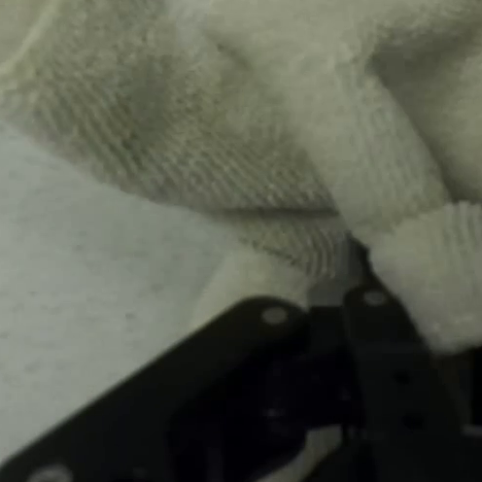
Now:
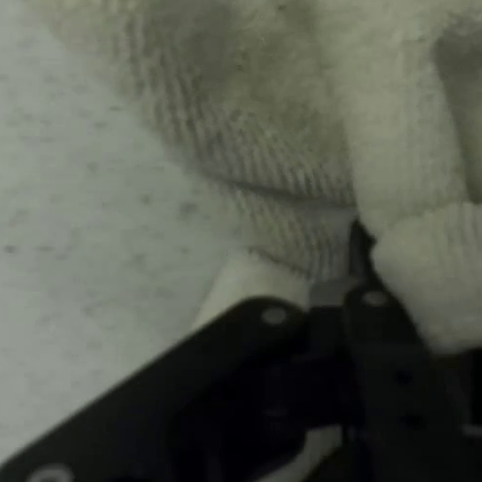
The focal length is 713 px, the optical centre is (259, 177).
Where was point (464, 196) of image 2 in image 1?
moved
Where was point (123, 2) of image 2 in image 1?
moved
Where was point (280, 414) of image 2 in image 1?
on the gripper
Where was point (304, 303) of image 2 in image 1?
on the gripper
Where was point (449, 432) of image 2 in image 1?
on the gripper
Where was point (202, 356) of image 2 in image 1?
on the gripper
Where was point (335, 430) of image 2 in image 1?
on the gripper
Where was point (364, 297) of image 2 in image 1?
on the gripper
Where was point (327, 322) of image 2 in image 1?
on the gripper
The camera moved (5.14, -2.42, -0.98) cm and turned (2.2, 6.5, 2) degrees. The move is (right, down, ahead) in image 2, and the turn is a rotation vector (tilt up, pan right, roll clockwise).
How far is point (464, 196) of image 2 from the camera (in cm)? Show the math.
In image 1: it moved, so can't triangulate
Estimated depth ≈ 13.7 cm
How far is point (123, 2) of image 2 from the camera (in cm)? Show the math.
In image 1: it moved, so can't triangulate
Estimated depth ≈ 13.4 cm
